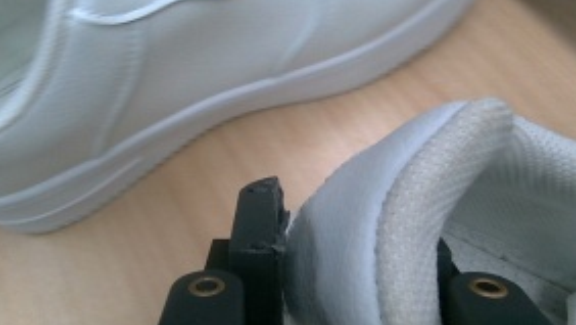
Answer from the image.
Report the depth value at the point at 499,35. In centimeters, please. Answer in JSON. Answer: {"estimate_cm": 22.9}
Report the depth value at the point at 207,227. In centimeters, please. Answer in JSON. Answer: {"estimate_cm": 20.3}
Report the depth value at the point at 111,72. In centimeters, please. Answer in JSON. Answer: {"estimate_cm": 15.0}
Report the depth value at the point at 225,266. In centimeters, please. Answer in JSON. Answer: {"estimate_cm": 8.6}
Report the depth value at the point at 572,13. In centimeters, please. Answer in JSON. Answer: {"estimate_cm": 23.0}
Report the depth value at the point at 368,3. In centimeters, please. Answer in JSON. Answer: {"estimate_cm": 18.5}
